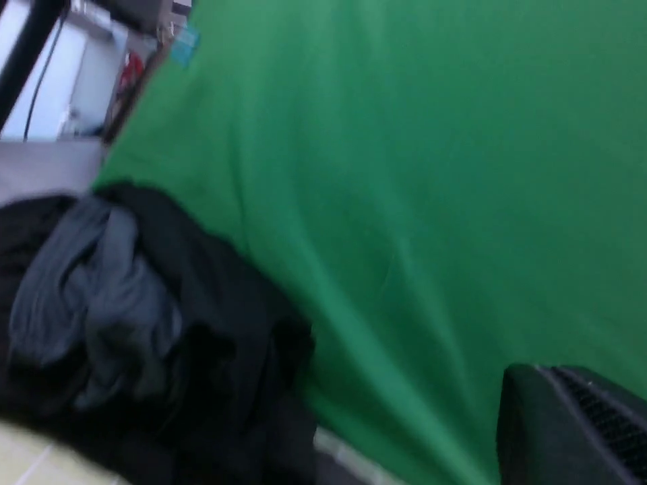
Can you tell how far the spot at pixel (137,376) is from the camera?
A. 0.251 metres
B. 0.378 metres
B
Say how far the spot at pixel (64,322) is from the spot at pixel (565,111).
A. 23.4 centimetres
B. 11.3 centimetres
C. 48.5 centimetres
C
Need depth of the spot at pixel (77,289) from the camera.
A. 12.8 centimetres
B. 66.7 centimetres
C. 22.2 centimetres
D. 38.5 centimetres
D
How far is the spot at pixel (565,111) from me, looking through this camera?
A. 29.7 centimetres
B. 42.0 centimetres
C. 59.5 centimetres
C
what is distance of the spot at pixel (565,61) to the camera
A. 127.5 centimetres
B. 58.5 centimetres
B
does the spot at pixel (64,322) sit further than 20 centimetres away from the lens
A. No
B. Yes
B
